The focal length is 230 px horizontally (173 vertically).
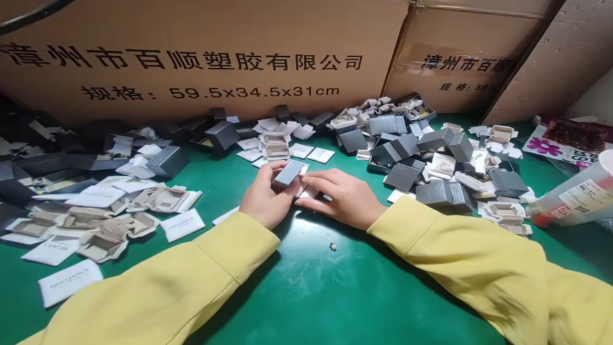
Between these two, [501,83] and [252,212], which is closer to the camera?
[252,212]

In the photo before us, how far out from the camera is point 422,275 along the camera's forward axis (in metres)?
0.29

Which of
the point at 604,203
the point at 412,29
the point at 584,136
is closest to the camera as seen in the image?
the point at 604,203

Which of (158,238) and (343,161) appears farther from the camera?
(343,161)

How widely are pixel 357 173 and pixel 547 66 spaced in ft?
1.74

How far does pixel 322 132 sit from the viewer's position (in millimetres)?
478

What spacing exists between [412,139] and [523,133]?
38.9cm

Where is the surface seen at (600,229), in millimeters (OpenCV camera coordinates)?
(485, 132, 304)

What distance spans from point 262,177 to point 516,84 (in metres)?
0.58

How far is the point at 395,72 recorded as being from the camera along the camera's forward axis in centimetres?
40.9

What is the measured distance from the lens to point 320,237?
337 millimetres

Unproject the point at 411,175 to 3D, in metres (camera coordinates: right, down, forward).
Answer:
(0.175, 0.008, 0.357)

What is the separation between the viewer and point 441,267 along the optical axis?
0.26 m

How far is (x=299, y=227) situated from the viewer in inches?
13.79

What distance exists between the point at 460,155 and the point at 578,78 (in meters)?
0.50

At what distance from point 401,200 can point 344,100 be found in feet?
0.95

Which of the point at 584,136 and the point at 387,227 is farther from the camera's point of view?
the point at 584,136

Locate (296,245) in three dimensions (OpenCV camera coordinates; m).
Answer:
(-0.008, 0.125, 0.333)

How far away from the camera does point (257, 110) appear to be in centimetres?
45.8

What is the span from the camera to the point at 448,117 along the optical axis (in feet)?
1.84

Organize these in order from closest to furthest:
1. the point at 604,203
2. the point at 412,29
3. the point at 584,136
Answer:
the point at 604,203, the point at 412,29, the point at 584,136

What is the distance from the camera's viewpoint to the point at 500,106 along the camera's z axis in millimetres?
439

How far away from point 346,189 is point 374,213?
5.6cm
